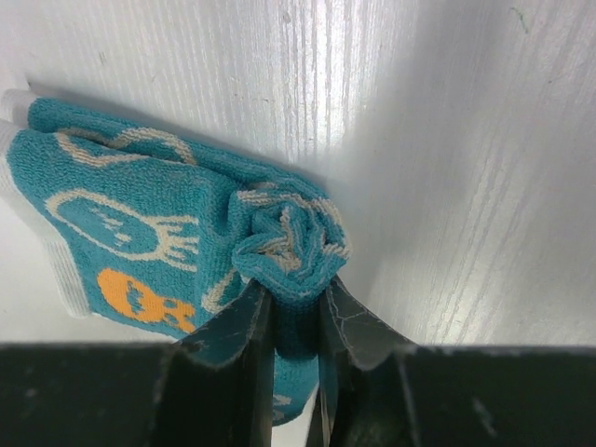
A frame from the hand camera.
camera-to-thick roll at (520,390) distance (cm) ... no thick roll in this image
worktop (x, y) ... (513,139)
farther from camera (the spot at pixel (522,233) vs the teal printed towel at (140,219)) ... teal printed towel at (140,219)
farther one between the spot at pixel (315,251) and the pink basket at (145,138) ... can't see any pink basket
